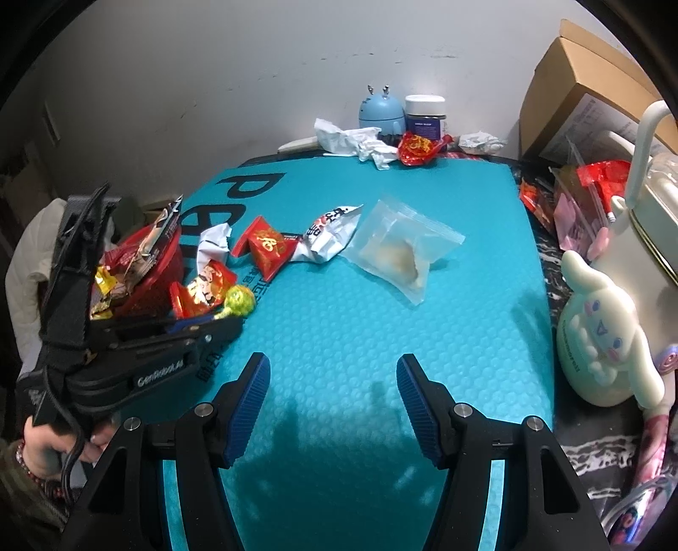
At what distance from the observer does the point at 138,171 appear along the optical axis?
0.785 meters

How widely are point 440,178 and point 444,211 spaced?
8.4 cm

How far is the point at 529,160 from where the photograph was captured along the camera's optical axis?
30.6cm

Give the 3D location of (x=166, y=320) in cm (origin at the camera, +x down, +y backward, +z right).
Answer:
(2.5, -18.2, -13.7)

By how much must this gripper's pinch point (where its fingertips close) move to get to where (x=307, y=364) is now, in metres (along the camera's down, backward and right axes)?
(0.016, -0.049, -0.020)

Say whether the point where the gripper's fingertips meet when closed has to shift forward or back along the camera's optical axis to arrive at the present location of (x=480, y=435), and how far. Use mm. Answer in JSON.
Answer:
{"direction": "back", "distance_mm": 69}

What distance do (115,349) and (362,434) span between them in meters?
0.154

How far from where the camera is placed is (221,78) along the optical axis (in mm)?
425

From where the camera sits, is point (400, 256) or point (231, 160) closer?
point (400, 256)

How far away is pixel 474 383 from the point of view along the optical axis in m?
0.137

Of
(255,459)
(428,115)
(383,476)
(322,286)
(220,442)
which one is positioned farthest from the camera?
(428,115)

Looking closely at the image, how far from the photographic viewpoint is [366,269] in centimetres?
21.8

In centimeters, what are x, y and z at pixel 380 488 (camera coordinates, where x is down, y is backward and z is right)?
(11.0, -11.2, 2.6)

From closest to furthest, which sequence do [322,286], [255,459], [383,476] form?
1. [383,476]
2. [255,459]
3. [322,286]

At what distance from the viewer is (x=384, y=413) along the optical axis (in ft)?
0.470

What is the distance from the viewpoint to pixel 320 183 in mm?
359

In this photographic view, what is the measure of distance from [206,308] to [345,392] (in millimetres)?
149

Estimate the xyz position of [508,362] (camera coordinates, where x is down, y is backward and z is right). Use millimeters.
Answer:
(47, -137, 113)

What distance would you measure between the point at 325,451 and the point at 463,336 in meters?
0.116

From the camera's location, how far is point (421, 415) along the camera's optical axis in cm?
8.2

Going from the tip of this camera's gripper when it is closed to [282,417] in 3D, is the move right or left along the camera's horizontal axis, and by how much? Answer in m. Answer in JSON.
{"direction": "left", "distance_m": 0.035}

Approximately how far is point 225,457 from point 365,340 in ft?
0.438

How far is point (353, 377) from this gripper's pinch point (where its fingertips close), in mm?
43

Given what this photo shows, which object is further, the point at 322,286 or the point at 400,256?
the point at 322,286

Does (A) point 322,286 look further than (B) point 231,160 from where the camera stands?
No

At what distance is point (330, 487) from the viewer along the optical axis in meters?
0.119

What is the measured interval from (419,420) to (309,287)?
0.162m
